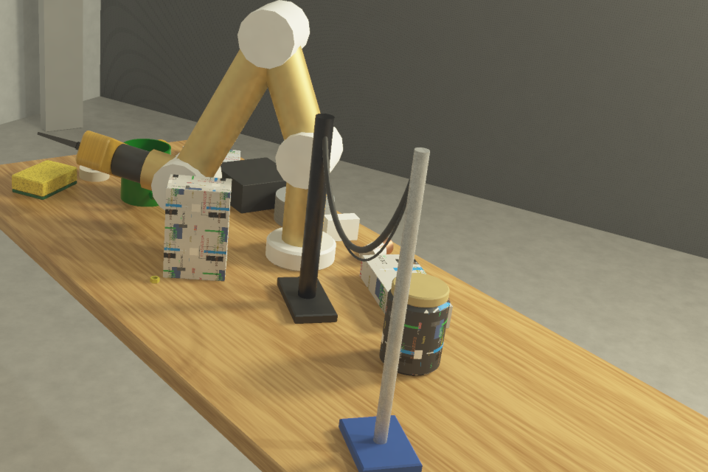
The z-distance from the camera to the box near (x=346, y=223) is 1.72 m.
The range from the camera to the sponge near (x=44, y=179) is 1.75 m.
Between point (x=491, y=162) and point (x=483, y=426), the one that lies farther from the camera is point (x=491, y=162).
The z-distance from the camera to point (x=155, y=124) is 4.79 m.
